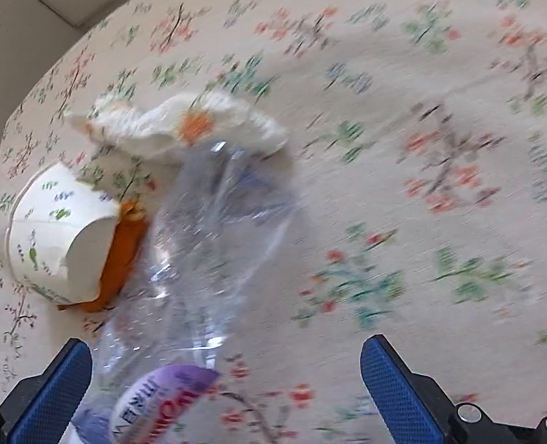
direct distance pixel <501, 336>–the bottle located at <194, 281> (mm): 152
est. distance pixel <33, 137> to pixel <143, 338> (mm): 253
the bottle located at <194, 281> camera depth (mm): 177
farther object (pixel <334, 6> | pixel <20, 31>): pixel <20, 31>
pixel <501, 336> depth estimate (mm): 119
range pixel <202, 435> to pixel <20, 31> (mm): 852
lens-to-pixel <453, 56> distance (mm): 157
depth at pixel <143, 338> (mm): 175
